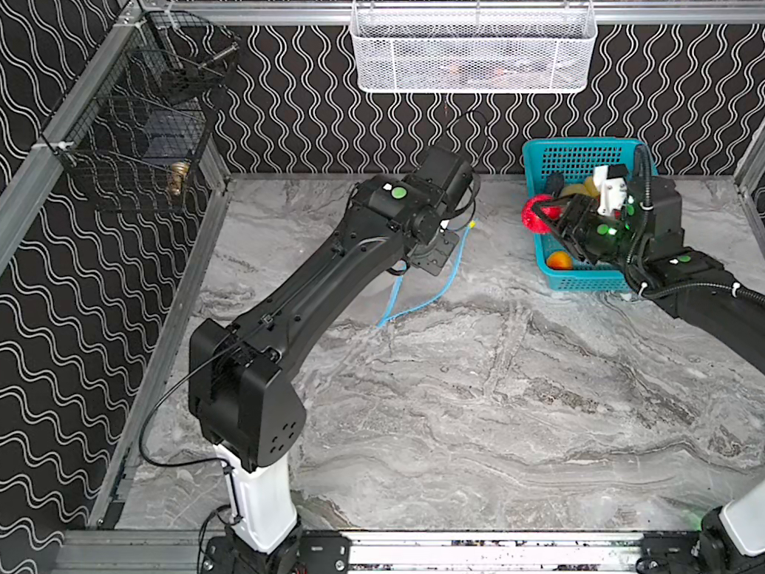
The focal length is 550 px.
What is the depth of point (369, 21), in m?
0.94
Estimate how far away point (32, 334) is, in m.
0.72
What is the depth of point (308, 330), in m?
0.58
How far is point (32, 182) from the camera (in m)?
0.68
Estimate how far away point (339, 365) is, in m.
0.95
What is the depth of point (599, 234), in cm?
75.9
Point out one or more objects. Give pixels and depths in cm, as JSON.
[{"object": "clear zip top bag", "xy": [417, 288], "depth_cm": 106.1}]
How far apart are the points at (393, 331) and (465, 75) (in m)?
0.46
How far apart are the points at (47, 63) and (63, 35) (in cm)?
6.1
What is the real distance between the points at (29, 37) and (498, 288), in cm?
79.9
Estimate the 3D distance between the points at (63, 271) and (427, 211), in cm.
56.8
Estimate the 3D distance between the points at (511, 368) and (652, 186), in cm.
41.4
